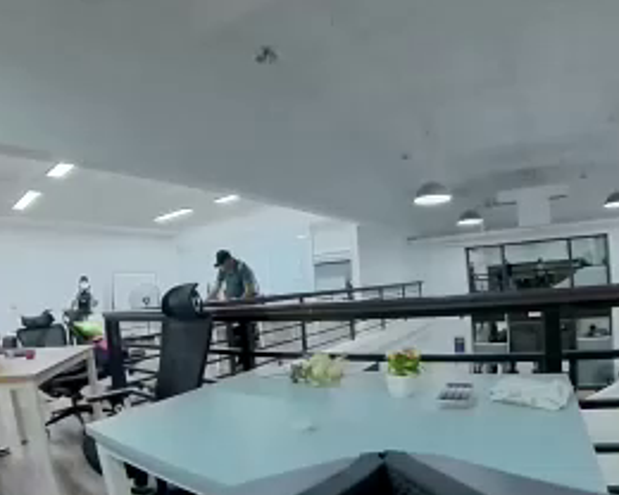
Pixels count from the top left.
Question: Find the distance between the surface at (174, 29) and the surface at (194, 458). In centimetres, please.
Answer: 337.2 centimetres

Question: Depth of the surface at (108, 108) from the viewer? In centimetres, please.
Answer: 265.0 centimetres

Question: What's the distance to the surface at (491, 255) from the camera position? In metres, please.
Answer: 6.572 metres

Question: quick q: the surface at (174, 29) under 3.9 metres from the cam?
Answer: Yes

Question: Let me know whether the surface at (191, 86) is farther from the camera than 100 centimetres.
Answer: Yes

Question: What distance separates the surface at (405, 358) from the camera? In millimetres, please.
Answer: 940 millimetres

